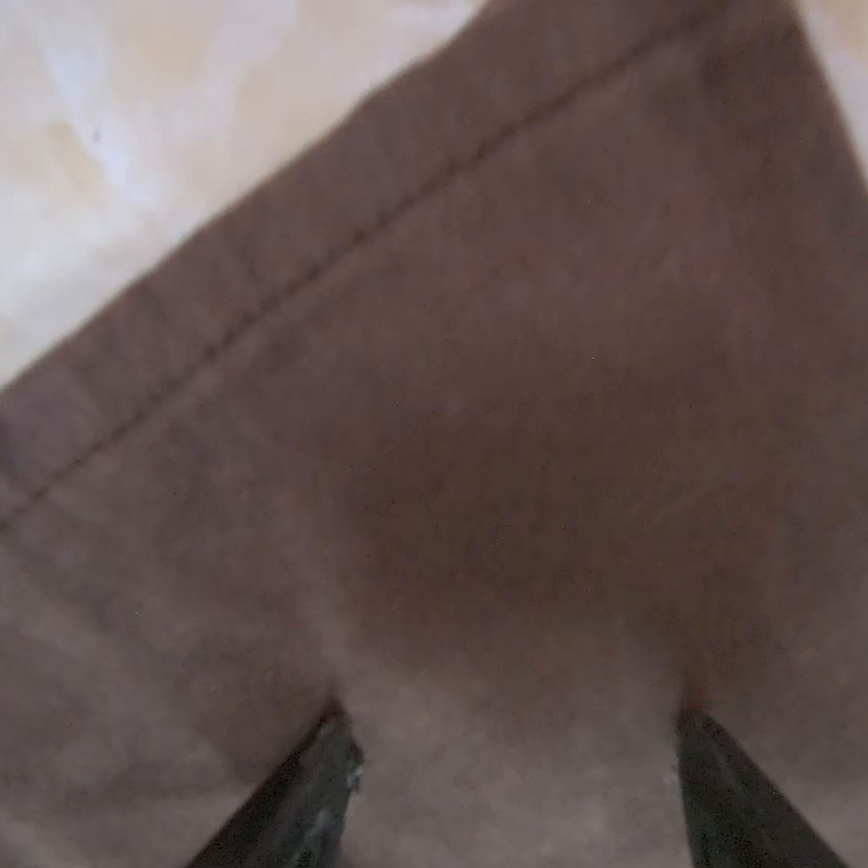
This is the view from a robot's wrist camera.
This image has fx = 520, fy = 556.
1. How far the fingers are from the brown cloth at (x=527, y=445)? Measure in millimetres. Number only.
53
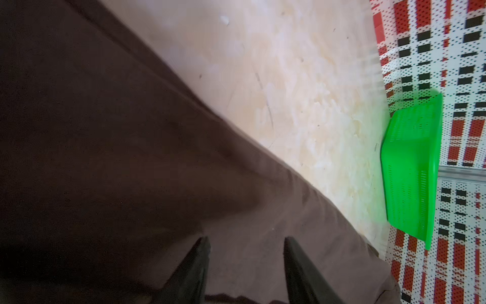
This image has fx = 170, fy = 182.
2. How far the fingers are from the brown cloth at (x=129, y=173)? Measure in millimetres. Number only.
71
